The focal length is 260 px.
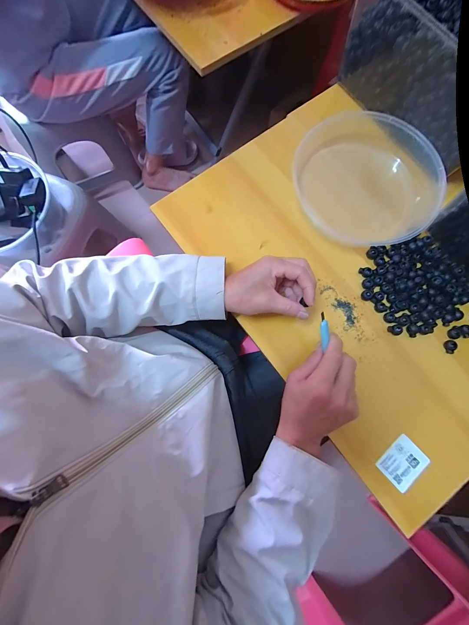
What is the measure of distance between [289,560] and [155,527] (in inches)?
6.36

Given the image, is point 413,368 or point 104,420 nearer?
point 104,420

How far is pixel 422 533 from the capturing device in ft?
2.056

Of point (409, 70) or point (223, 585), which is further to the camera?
point (409, 70)

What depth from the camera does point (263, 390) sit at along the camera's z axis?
44.1 centimetres

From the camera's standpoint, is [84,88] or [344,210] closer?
[344,210]

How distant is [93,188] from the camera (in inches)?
37.44

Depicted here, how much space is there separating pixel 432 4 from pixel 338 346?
49.7cm

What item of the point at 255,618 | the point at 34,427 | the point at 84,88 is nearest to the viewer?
the point at 34,427

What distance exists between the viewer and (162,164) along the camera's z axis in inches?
37.78

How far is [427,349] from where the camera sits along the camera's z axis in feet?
1.272

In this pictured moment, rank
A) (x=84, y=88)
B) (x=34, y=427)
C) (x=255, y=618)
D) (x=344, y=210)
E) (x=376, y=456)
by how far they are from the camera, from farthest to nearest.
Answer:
(x=84, y=88) > (x=344, y=210) > (x=376, y=456) > (x=255, y=618) > (x=34, y=427)

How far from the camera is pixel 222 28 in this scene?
1.727 feet

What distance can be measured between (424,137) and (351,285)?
0.254m

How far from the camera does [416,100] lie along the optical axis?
0.398 m

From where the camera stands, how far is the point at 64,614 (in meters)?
0.150

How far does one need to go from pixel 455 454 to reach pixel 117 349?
1.553 feet

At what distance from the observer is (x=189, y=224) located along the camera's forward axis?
1.402 ft

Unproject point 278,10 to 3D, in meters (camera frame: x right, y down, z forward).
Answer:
(0.087, -0.594, 0.516)

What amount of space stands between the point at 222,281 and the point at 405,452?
34.2 centimetres

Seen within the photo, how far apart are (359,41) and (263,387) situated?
0.583m

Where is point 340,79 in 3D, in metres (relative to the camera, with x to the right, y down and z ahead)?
(0.193, -0.425, 0.479)

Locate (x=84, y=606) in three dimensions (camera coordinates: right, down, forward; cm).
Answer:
(-9.1, 17.8, 15.9)
